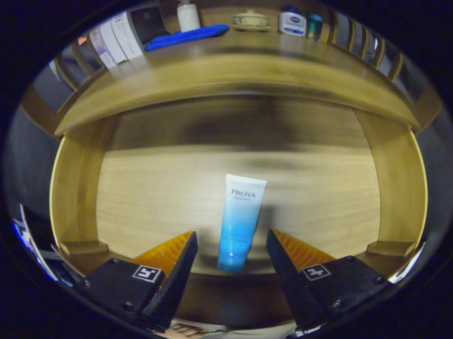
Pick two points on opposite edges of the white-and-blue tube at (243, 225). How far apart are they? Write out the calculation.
True size ≈ 3.7 cm
Edges: (221, 221), (256, 228)
Apparent size = √((256 − 221)² + (228 − 221)²) = 36 px
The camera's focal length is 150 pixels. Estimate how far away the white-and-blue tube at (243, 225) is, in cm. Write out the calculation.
Depth = focal length × true size ÷ apparent size = 150 × 3.7 ÷ 36 = 15.4 cm
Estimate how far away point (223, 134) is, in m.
0.204
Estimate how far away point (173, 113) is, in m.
0.222
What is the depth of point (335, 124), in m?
0.201
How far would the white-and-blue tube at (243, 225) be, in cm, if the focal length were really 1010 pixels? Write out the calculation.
Depth = focal length × true size ÷ apparent size = 1010 × 3.7 ÷ 36 = 103.8 cm
